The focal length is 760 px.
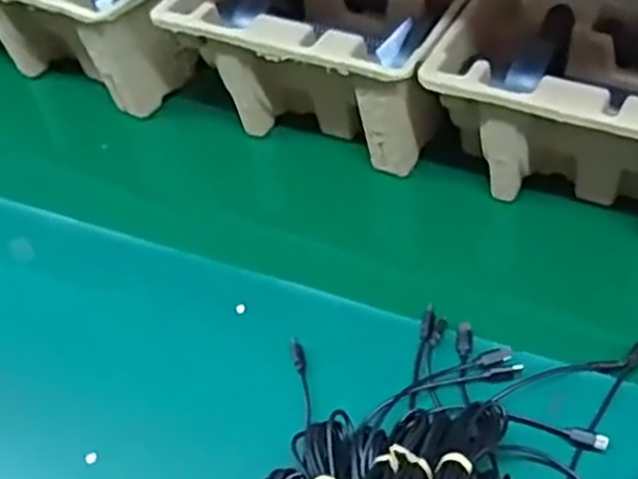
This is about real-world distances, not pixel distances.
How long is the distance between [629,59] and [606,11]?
0.132 feet

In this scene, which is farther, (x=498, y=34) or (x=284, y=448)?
(x=498, y=34)

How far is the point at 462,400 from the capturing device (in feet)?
1.561

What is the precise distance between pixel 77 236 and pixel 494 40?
0.369 meters

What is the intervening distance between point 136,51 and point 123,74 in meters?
0.023

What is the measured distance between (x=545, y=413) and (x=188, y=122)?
442mm

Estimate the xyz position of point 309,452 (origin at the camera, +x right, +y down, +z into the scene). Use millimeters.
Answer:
(-5, 127, 448)

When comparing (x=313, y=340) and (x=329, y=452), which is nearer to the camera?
(x=329, y=452)

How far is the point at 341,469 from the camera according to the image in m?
0.435

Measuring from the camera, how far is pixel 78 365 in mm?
555

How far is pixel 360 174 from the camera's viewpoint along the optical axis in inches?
27.02

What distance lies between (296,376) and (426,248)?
0.730 ft

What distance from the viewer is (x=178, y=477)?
0.477 metres

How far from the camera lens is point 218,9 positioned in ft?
2.165

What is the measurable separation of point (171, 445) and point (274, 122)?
322mm

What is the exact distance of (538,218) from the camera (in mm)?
611

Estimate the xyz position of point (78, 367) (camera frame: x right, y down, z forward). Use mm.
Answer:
(-164, 91, 554)

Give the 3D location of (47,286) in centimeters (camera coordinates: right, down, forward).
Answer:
(-19.8, 3.8, 60.8)

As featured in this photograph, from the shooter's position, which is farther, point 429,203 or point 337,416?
point 429,203

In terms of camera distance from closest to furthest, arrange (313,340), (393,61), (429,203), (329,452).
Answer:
(329,452) < (313,340) < (393,61) < (429,203)

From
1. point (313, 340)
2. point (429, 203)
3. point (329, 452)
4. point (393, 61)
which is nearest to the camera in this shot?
point (329, 452)

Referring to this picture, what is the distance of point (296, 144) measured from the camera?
0.714 meters

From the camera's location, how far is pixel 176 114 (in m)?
0.755
